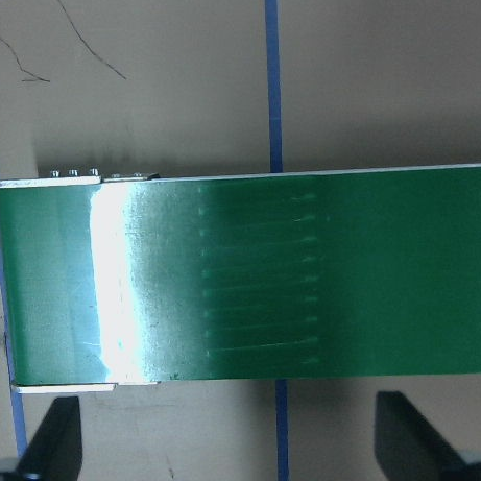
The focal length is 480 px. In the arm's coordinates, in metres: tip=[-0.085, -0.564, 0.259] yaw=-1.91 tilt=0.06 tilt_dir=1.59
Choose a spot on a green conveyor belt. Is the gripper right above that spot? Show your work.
Green conveyor belt: at (354, 272)
Going straight down, the gripper lands at: (219, 277)
Error right in the picture ~ 0.097 m
Error up in the picture ~ 0.004 m
Picture right, in the arm's axes = (cos(yaw), sin(yaw)) = (cos(-1.91), sin(-1.91)) = (-0.333, -0.943)
Picture up, in the arm's axes = (-sin(yaw), cos(yaw)) = (0.943, -0.333)
Move = error right * picture right + error up * picture up = 0.097 * (-0.333, -0.943) + 0.004 * (0.943, -0.333) = (-0.029, -0.093) m
New position = tip + move = (-0.085, -0.564) + (-0.029, -0.093) = (-0.114, -0.657) m
Distance to move = sqrt((-0.029)**2 + (-0.093)**2) = 0.097 m
Lined up (within 0.02 m)? 0.097 >= 0.02, so no
